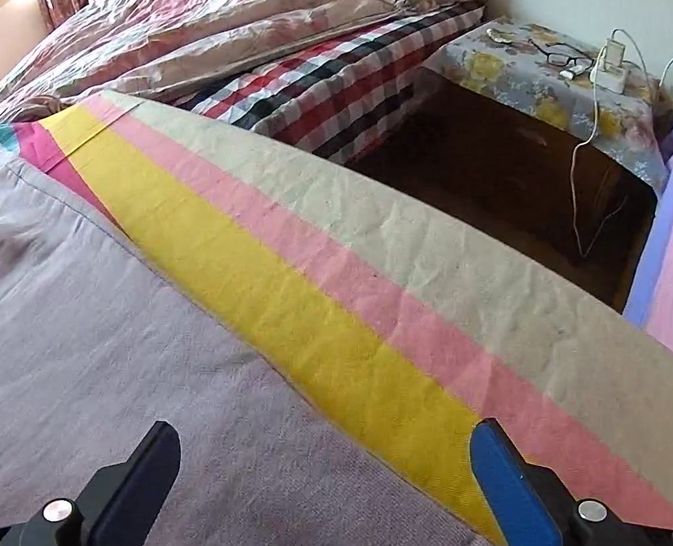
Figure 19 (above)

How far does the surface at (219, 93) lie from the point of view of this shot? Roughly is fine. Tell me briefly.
The camera is 722 mm from the surface at (219, 93).
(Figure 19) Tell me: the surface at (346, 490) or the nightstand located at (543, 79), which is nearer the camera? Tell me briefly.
The surface at (346, 490) is nearer.
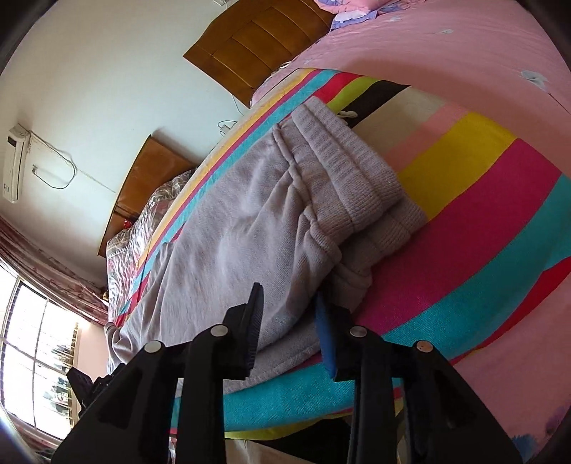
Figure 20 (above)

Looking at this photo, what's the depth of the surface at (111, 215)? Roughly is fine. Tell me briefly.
About 1578 mm.
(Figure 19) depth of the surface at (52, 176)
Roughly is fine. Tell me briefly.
Roughly 269 mm from the viewpoint.
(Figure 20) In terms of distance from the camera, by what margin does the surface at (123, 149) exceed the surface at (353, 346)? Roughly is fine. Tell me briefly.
1230 mm, approximately.
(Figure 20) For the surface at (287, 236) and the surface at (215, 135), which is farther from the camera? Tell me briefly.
That's the surface at (215, 135).
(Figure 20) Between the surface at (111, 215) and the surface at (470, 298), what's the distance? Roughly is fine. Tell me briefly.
Estimated: 2311 mm.
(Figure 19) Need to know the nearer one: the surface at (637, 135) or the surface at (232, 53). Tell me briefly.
It looks like the surface at (637, 135) is nearer.
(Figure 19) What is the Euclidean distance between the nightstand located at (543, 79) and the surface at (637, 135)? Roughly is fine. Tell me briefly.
My estimate is 226 mm.
